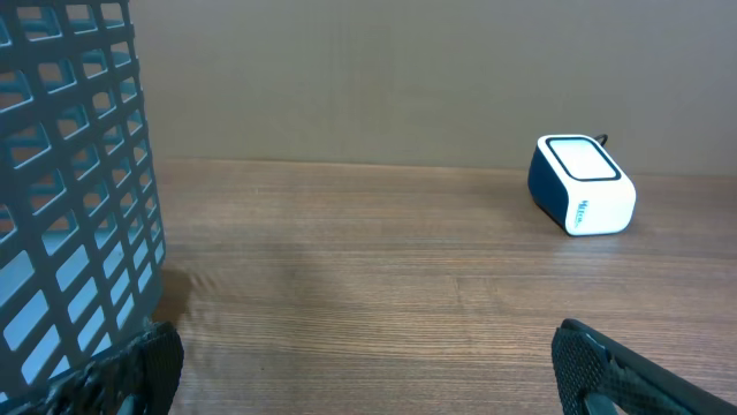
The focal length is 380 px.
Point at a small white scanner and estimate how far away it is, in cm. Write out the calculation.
Pixel: (582, 188)
Edges: (538, 143), (623, 229)
Size in the image = sqrt((623 - 538)^2 + (229 - 143)^2) = 121 px
Real size: about 14.6 cm
Distance = focal length * real size / size in the image = 380 * 14.6 / 121 = 45.9 cm
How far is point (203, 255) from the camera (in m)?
0.406
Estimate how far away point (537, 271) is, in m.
0.394
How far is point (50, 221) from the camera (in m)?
0.177
